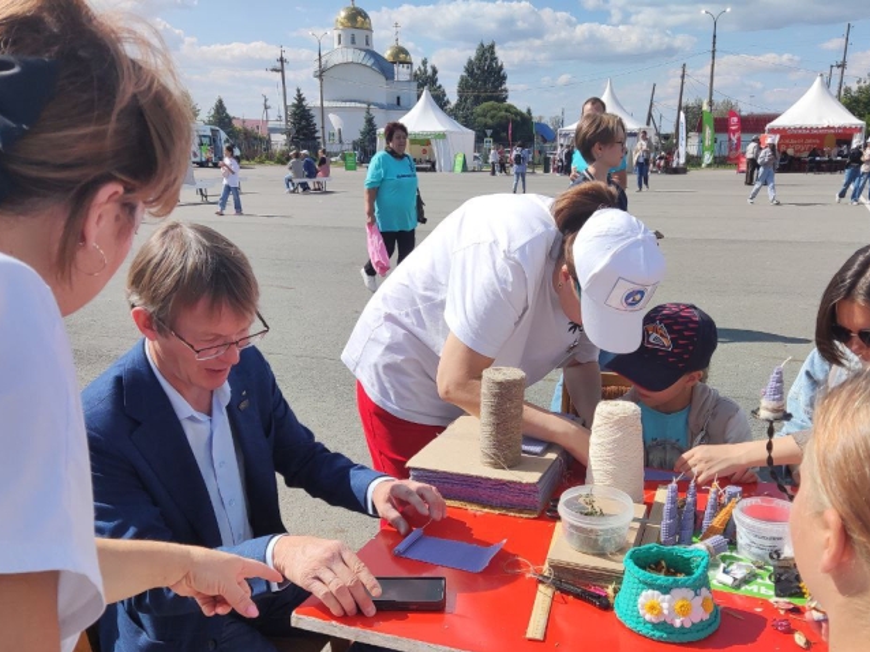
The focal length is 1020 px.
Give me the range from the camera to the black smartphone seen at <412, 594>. About 152.1 cm
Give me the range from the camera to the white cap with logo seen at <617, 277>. About 178.3 cm
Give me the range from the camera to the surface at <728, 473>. About 193.5 cm
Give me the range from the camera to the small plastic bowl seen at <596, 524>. About 156.7 cm
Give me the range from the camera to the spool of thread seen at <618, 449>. About 174.7 cm
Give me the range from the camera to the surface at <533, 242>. About 189.1 cm
